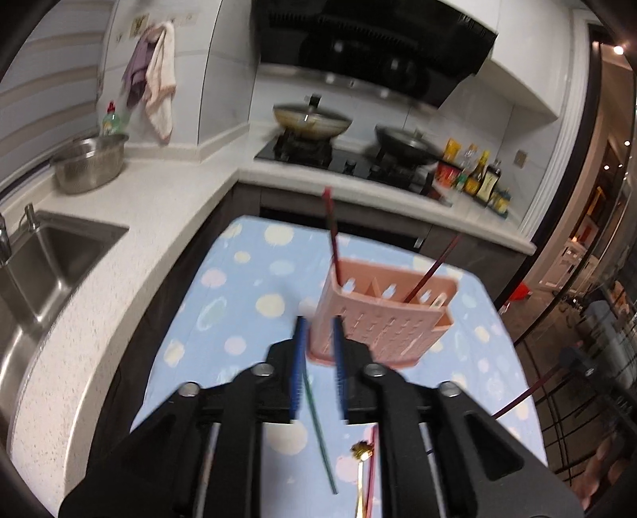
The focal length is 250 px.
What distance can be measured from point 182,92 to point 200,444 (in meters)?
0.796

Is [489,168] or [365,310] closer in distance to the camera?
[365,310]

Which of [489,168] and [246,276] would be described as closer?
[246,276]

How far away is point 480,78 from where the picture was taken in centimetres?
80.5

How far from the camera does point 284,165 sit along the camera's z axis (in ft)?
2.451

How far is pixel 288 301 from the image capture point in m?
0.391

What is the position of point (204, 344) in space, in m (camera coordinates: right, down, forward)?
(-0.157, 0.117, 0.294)

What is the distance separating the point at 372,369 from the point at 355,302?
0.168 meters

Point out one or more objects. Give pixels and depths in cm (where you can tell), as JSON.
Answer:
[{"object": "pink slotted utensil holder", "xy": [382, 319], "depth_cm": 25.8}, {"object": "steel bowl", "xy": [90, 163]}, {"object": "gold spoon", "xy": [360, 450], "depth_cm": 22.2}, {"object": "green chopstick", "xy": [319, 430], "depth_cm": 24.3}, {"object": "blue dotted tablecloth", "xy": [247, 303], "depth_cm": 37.0}, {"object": "red chopstick", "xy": [372, 470]}]

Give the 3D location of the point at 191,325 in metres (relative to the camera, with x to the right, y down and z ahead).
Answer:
(-0.184, 0.097, 0.310)

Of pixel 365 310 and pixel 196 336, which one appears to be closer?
pixel 365 310

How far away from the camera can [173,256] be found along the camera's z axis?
36.7 cm

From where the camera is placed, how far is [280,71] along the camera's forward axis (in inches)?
35.04

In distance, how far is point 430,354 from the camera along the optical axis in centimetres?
36.8

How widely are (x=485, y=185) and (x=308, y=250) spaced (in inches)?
40.80

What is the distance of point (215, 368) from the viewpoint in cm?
27.2

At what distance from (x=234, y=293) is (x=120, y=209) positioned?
13.14 inches

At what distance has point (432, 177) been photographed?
907 millimetres
